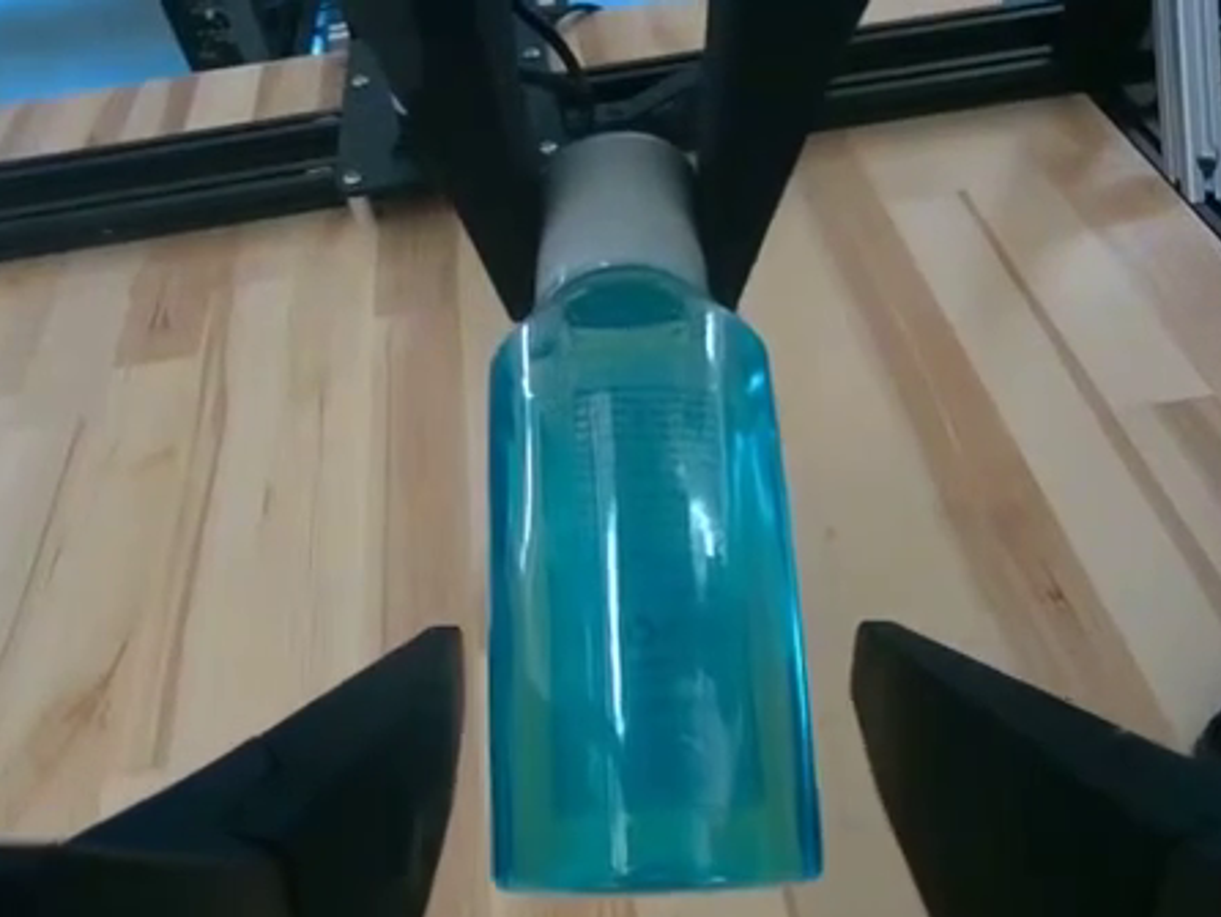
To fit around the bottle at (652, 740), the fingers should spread 3.4 centimeters.
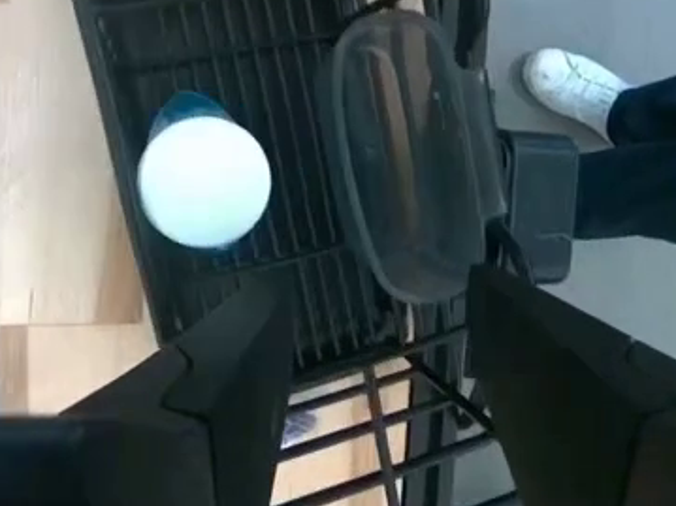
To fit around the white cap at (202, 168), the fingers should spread 2.2 centimeters.
